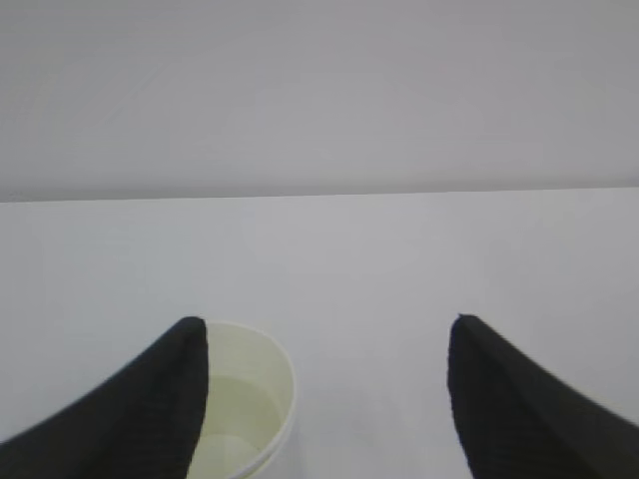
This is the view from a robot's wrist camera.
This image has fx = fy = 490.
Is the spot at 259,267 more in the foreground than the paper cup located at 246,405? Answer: No.
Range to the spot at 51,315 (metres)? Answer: Somewhere near 0.328 m.
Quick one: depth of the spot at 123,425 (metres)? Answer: I'd say 0.074 m.
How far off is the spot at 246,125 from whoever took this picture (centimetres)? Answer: Estimated at 45.4 cm.
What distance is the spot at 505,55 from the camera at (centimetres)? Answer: I'd estimate 45.0 cm.
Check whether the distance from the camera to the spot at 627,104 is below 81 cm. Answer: Yes.
